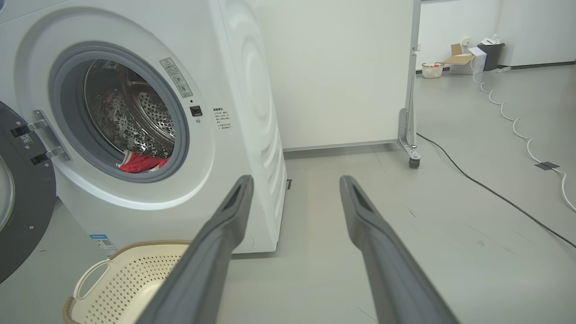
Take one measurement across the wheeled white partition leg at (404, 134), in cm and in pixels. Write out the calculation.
Physical size ≈ 25.9 cm
Opposite edges: (399, 114), (414, 168)
Size in the image = sqrt((414 - 399)^2 + (168 - 114)^2) = 56 px
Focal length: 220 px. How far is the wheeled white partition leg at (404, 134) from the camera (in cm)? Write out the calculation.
Depth = focal length * physical size / size in the image = 220 * 25.9 / 56 = 101.8 cm
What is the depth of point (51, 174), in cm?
50.4
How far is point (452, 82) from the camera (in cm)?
214.7
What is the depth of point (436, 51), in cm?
244.7
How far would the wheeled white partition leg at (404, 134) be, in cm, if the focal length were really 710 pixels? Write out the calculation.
Depth = focal length * physical size / size in the image = 710 * 25.9 / 56 = 328.4 cm
